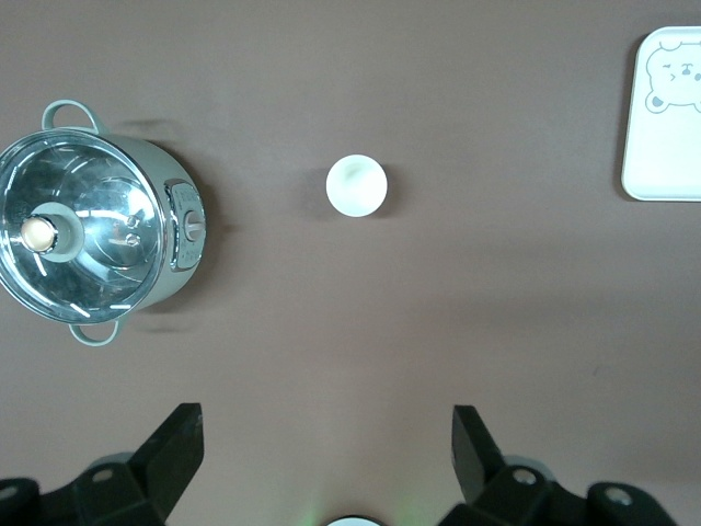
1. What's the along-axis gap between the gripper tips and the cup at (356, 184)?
roughly 0.405 meters
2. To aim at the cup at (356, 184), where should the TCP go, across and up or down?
right by 0.013 meters / up by 0.136 meters
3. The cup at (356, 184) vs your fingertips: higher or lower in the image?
higher
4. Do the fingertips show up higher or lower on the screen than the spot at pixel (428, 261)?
lower
